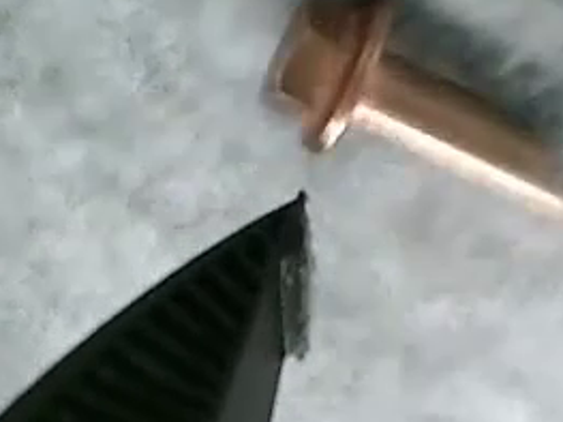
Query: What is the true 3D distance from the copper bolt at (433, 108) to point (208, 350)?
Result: About 2.2 inches.
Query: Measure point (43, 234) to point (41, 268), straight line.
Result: About 0.5 inches.
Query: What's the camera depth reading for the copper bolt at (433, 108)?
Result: About 5.7 inches.
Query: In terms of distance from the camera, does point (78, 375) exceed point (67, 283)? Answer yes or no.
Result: No.
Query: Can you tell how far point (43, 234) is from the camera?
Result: About 8.5 inches.
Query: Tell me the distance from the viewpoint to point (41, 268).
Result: About 8.9 inches.
